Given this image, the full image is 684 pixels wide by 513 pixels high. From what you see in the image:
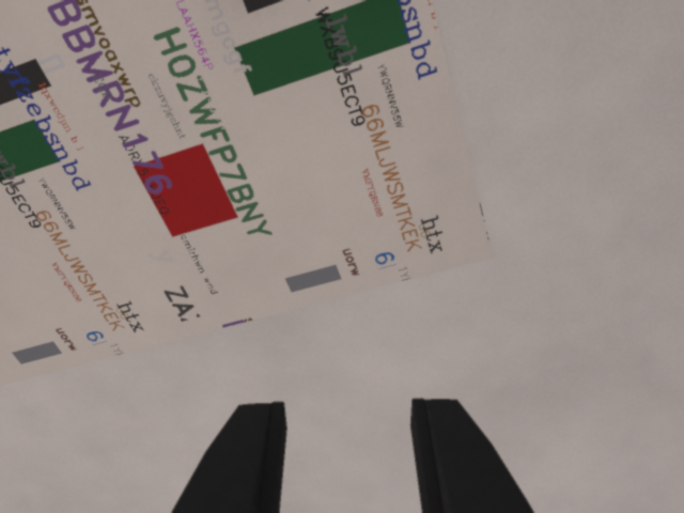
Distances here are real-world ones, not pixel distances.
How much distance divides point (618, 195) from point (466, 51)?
0.067 metres

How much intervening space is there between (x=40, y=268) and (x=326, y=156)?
0.361 feet

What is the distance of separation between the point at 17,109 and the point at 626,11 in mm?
176

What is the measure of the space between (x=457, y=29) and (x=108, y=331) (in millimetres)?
161

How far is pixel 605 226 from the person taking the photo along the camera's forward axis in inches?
7.23

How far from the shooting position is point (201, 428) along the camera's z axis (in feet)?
0.783

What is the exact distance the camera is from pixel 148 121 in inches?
6.78

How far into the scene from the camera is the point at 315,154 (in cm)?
17.5

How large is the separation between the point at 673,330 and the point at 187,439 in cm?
19.6

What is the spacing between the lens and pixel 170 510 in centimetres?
26.7

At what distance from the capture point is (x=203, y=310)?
20.7 centimetres

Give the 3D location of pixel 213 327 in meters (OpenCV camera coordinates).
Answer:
(-0.048, 0.026, 0.211)

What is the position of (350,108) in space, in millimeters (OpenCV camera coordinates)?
(2, -44, 167)

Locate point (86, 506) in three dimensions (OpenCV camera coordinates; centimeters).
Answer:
(-12.0, 11.7, 26.8)

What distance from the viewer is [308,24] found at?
15.6 centimetres

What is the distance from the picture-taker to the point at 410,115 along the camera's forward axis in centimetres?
16.8

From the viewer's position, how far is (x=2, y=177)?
18.4cm

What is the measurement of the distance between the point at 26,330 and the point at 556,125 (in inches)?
7.87
